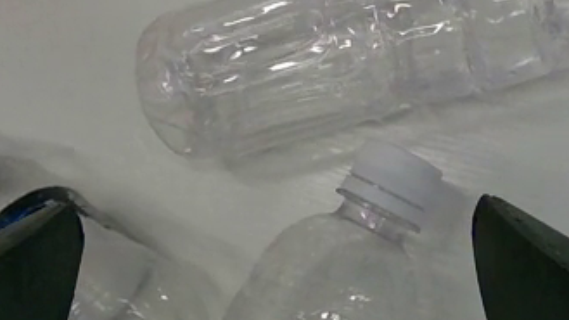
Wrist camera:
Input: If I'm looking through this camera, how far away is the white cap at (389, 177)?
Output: Somewhere near 22.8 centimetres.
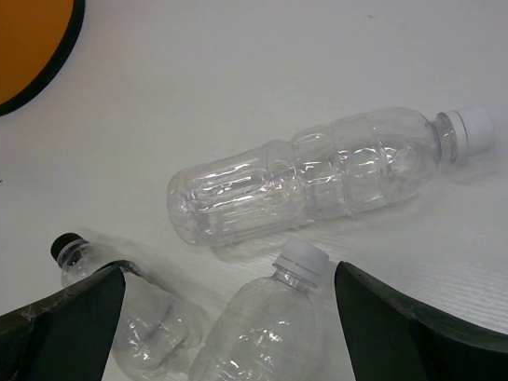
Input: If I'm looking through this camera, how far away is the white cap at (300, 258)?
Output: Somewhere near 22.9 centimetres.
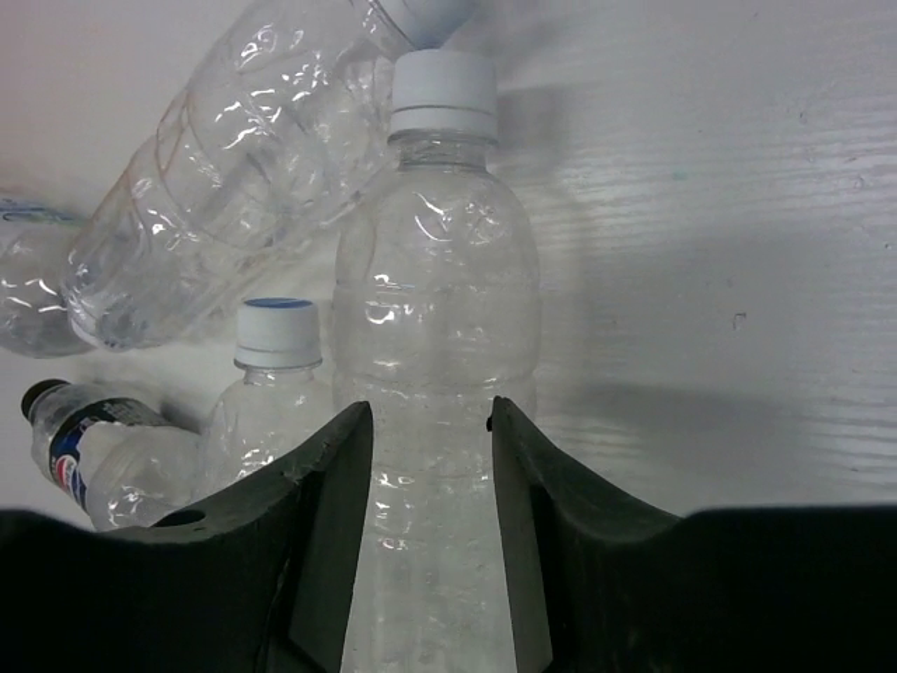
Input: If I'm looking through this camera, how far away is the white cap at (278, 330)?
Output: Somewhere near 19.4 centimetres.
